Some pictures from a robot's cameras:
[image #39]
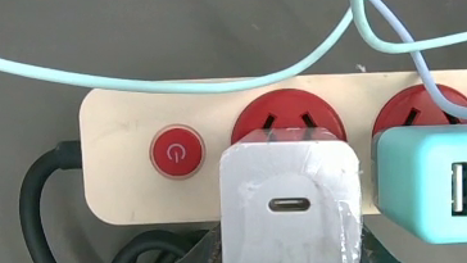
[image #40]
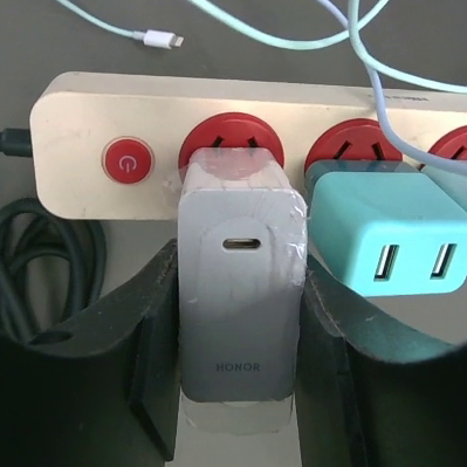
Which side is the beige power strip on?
Right.
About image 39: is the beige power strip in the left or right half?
Left.
